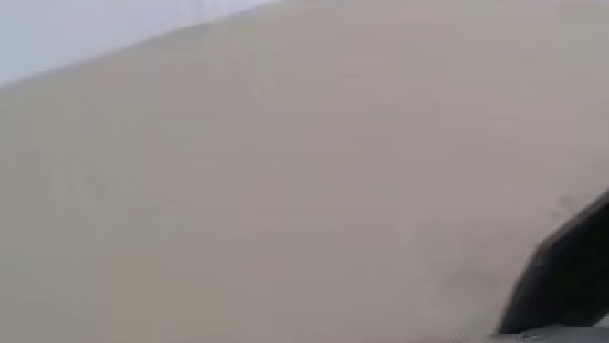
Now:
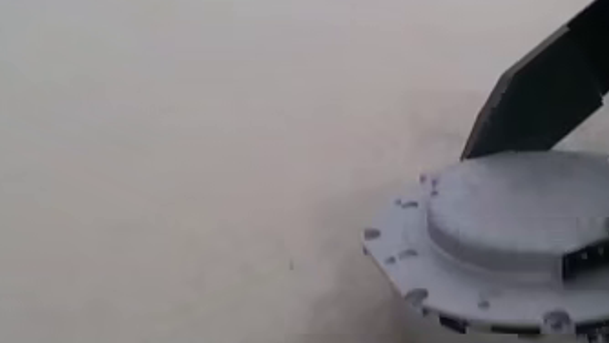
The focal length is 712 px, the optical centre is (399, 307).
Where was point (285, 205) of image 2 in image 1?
[320, 341]
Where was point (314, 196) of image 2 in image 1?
[350, 332]
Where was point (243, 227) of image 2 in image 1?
out of view
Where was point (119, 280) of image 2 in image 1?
out of view
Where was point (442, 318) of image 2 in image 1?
out of view
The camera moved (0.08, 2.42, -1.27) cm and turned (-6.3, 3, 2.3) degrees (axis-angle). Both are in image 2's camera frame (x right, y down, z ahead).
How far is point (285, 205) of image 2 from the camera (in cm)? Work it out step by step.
In image 1: (320, 341)
Lens distortion: small
Corrected for the turn = (320, 341) rotated by (6.3, -3, -2.3) degrees = (282, 267)
Disparity in y = 267 - 205 = 62 px
Pixels from centre = 267 - 307 = -40 px
Depth = (focal length * move down - pixels from centre * move ahead) / disparity = (712 * 2.42 - (-40) * (-1.27)) / 62 = (1723.04 - 50.8) / 62 = 1672.24 / 62 = 27.0 cm
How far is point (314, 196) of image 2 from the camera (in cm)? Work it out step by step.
In image 1: (350, 332)
Lens distortion: small
Corrected for the turn = (350, 332) rotated by (6.3, -3, -2.3) degrees = (312, 256)
Disparity in y = 256 - 196 = 60 px
Pixels from centre = 256 - 307 = -51 px
Depth = (focal length * move down - pixels from centre * move ahead) / disparity = (712 * 2.42 - (-51) * (-1.27)) / 60 = (1723.04 - 64.77) / 60 = 1658.27 / 60 = 27.6 cm
